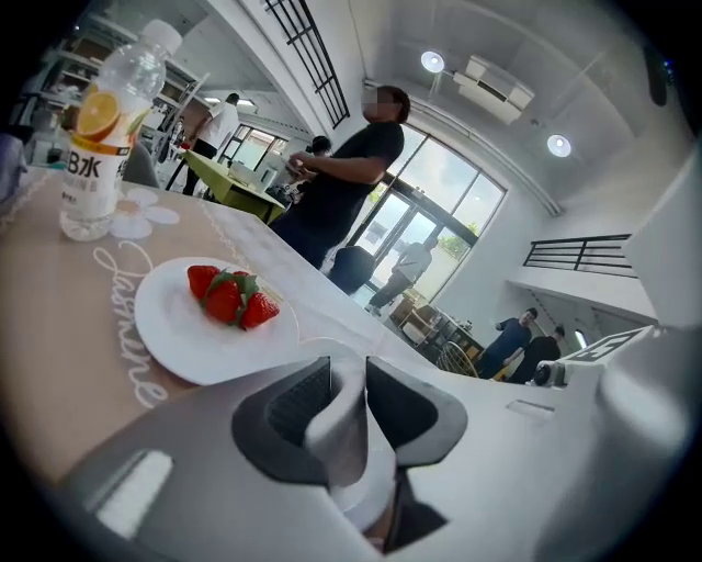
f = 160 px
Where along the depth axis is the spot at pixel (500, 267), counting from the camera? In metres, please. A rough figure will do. 3.25 metres.
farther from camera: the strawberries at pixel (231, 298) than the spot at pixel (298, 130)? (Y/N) N.
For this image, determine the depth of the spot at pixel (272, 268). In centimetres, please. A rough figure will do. 26 centimetres.
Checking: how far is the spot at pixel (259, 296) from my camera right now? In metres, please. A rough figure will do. 0.14 metres.
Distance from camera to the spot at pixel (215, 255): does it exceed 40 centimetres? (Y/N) N.
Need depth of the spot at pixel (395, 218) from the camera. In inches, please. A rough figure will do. 153 inches.
